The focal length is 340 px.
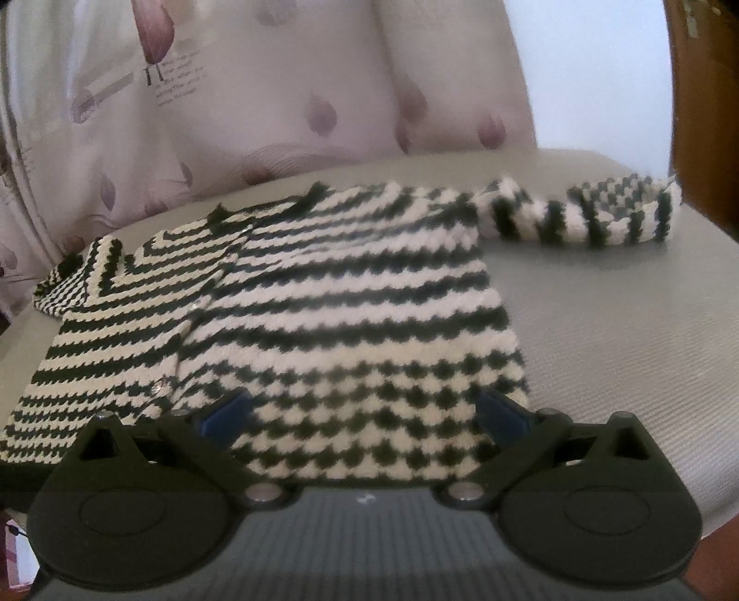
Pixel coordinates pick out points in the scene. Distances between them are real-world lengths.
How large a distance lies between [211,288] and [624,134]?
82.8 cm

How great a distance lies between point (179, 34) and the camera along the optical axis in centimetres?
37.4

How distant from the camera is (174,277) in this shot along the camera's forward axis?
349 mm

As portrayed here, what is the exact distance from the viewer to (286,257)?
1.061 ft

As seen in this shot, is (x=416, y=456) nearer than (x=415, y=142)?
Yes

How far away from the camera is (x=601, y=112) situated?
19.98 inches

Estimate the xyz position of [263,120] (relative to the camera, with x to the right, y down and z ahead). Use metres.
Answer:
(-0.180, -0.328, 0.536)

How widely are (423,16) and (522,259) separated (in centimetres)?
44.2

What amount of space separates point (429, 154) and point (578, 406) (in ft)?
1.73

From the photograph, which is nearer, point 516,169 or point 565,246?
point 565,246

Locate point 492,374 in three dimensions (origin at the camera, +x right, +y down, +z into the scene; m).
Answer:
(0.068, 0.037, 0.175)

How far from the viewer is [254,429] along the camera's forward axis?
0.17 m

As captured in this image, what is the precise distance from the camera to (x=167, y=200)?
24.57 inches

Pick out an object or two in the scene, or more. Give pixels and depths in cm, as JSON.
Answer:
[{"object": "black-and-white striped knit cardigan", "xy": [333, 315], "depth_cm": 23.9}, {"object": "pinkish curtain", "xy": [277, 93], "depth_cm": 51.0}]

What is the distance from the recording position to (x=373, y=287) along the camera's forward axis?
0.835ft

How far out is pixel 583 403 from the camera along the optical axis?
15.2 centimetres

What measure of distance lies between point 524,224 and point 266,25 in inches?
21.09

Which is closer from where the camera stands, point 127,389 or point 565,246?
point 127,389
